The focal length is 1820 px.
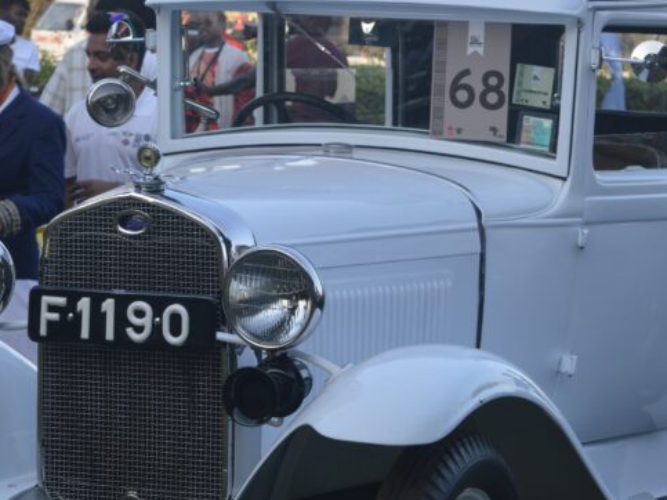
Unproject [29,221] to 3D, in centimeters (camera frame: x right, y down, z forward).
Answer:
(-102, -9, 620)

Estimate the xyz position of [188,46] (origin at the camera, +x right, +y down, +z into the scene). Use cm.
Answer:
(-44, -62, 558)

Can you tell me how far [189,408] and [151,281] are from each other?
1.01 ft

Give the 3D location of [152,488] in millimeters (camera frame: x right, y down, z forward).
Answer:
(-426, 560, 4287)

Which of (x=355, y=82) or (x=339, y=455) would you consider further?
(x=355, y=82)

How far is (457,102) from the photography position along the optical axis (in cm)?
513

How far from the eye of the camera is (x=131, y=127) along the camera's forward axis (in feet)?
25.7

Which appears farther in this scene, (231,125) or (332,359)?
(231,125)

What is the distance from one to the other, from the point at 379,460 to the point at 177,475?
0.59 metres

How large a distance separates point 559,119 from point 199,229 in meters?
1.31

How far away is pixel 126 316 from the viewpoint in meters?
4.20

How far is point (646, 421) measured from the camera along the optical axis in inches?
216

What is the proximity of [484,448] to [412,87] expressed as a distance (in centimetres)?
138

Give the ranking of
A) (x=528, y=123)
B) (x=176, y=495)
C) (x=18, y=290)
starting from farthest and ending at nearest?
(x=18, y=290)
(x=528, y=123)
(x=176, y=495)

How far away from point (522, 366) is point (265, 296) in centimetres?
115

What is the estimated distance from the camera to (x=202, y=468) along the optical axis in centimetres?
423

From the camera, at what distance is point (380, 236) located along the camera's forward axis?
14.7ft

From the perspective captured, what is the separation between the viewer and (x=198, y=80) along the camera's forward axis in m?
5.57

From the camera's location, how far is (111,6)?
815 centimetres

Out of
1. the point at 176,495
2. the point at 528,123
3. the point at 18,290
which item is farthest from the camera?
the point at 18,290

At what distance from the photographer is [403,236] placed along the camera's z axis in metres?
4.52

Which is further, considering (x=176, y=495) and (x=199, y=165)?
(x=199, y=165)

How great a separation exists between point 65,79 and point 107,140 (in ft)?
7.21
